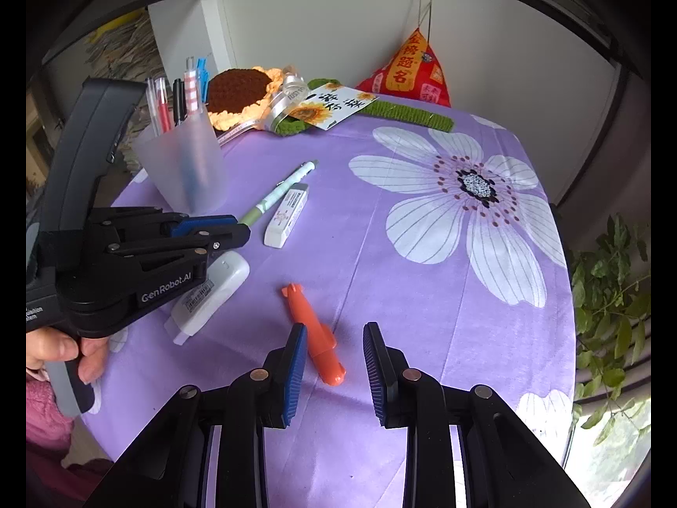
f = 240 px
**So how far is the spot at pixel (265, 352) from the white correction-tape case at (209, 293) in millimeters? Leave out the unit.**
54

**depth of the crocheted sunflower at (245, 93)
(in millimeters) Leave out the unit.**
252

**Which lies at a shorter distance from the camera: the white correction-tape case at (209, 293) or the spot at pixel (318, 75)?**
white correction-tape case at (209, 293)

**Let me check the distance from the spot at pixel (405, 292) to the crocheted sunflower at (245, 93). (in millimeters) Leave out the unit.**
324

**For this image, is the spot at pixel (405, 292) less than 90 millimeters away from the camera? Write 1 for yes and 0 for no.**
0

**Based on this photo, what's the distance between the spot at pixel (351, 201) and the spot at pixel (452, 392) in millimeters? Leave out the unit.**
168

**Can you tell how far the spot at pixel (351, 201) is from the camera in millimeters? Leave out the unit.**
201

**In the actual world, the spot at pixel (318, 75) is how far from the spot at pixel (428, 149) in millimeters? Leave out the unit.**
462

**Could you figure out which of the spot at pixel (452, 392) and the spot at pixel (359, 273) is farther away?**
spot at pixel (359, 273)

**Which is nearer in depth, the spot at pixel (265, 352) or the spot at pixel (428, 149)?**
spot at pixel (265, 352)

